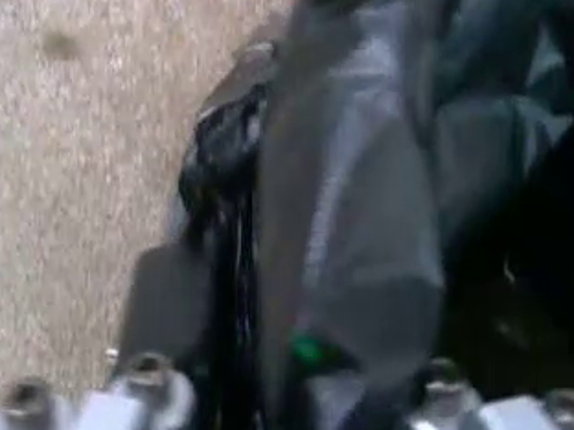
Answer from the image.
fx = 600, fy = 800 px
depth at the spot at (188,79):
34.9 centimetres
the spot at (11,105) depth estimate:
29.7 centimetres
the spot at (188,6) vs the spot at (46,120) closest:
The spot at (46,120)
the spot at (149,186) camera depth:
32.8 centimetres
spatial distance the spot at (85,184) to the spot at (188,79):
7.9 centimetres
